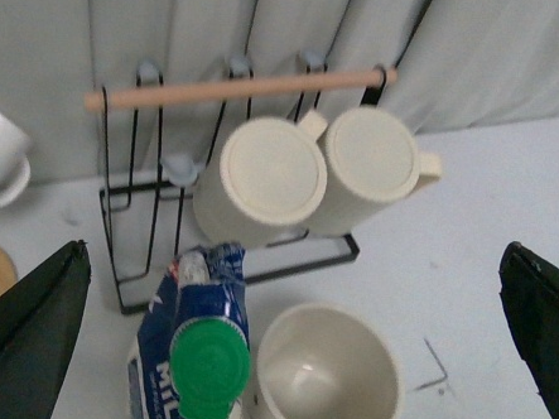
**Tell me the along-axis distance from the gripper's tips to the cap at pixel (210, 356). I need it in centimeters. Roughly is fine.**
around 4 cm

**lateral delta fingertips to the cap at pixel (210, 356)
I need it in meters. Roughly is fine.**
left 0.02 m

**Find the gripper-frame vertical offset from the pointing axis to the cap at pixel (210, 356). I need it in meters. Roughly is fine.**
down 0.09 m

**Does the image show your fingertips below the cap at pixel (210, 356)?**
no

